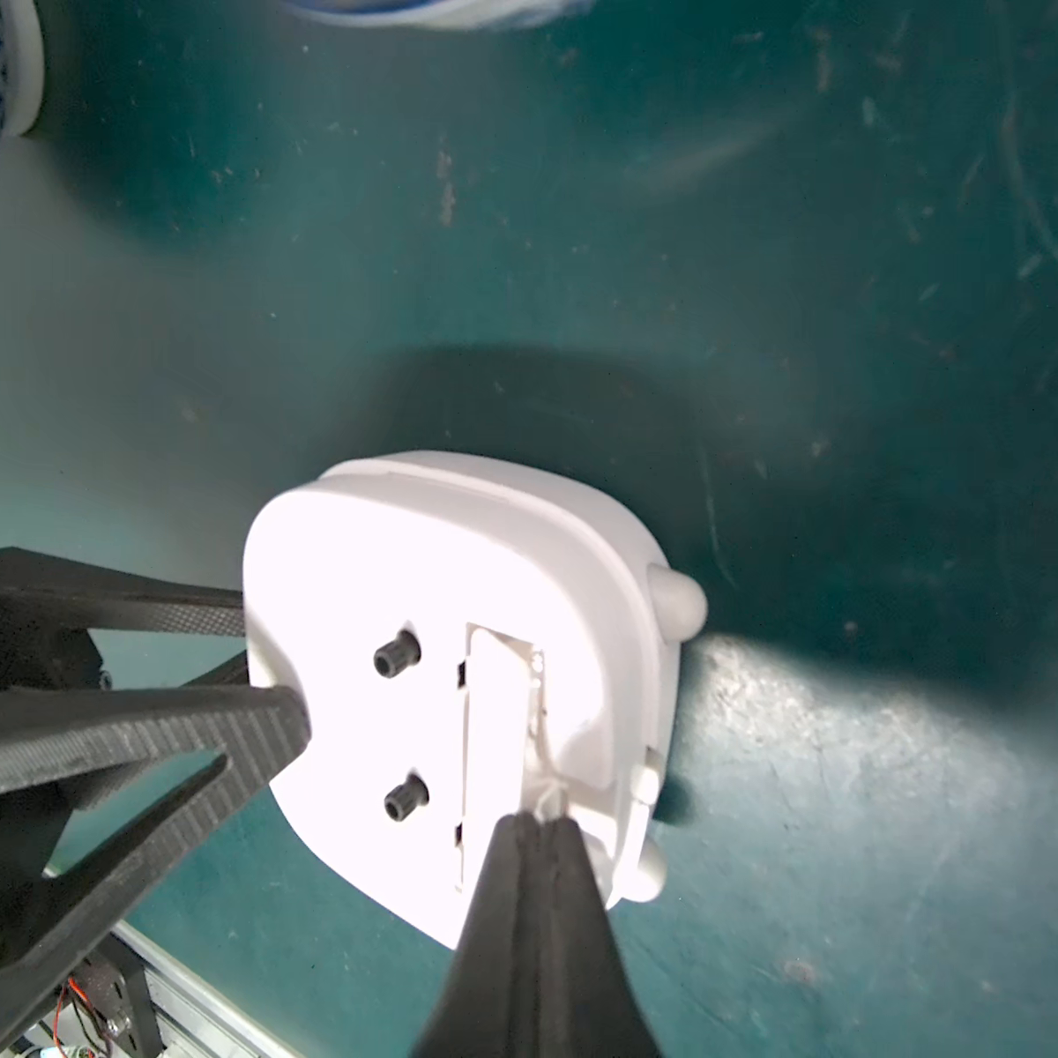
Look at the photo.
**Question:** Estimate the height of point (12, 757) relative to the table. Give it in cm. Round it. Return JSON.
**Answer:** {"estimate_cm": 8}

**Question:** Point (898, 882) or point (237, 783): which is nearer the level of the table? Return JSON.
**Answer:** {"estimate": "point (898, 882)"}

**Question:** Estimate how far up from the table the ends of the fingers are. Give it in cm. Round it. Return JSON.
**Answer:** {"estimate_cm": 5}

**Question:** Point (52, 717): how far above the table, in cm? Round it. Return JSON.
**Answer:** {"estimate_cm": 8}

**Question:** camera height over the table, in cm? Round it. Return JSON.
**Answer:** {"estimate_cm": 12}

